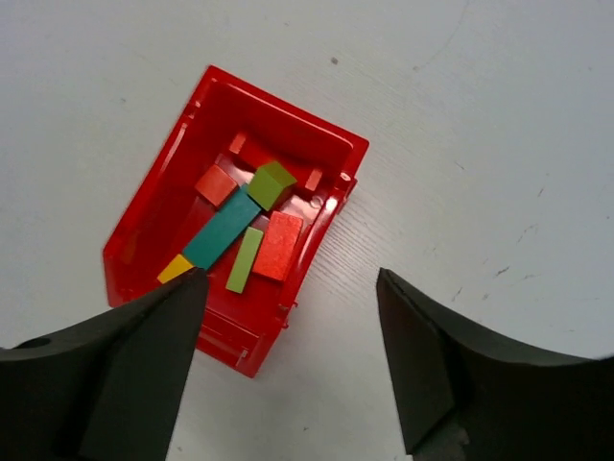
What's the camera depth reading for the red block @ (x=282, y=232)? [cm] Roughly 28cm.
The red block @ (x=282, y=232) length? [cm] Roughly 5cm.
Please tell me the depth of the yellow cube @ (x=179, y=263) as seen from the camera. [cm] Roughly 28cm.
Before I do anything, I need to know how wide the red block @ (x=282, y=232) is. [cm] Roughly 2cm.
What distance is the lime green bar @ (x=252, y=237) from the camera at? [cm] Roughly 28cm.
